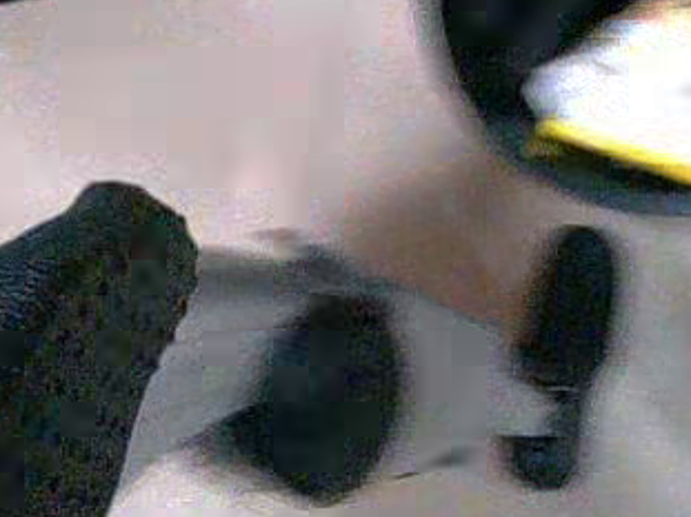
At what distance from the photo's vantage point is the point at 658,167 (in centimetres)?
41.9

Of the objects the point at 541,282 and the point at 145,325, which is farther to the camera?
the point at 541,282

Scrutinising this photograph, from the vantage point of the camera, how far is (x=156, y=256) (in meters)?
0.099

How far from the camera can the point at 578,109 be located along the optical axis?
17.18 inches

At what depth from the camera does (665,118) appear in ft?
1.381

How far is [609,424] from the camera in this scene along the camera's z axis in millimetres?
624

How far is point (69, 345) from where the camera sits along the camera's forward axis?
3.09 inches

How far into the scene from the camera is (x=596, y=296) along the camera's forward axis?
24.17 inches

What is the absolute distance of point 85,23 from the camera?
971 millimetres

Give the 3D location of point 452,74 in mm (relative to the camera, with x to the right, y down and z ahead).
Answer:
(50, -87, 410)

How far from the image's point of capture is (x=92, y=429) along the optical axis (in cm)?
8.4

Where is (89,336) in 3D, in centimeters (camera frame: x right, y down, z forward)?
(-2.2, 0.7, 8.2)

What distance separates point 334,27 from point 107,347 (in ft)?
2.350

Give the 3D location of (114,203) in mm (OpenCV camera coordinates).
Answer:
(-24, -6, 96)

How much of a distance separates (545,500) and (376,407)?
35.1 centimetres

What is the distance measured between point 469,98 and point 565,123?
0.190ft

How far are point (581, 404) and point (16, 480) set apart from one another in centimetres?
58.8

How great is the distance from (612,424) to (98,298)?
588 mm
